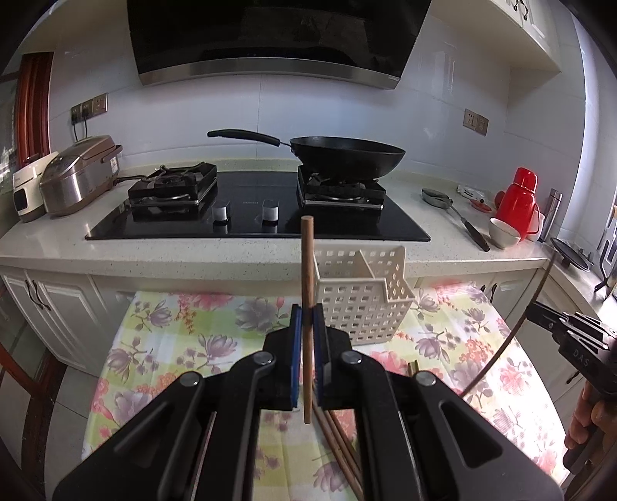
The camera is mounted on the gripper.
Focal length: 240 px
depth to pixel x=150, y=345 ... 31 centimetres
nearer of pixel x=380, y=318 and pixel x=243, y=125 ... pixel x=380, y=318
pixel x=124, y=172 distance from lens ... 74 centimetres
depth to pixel x=108, y=188 ... 61 centimetres
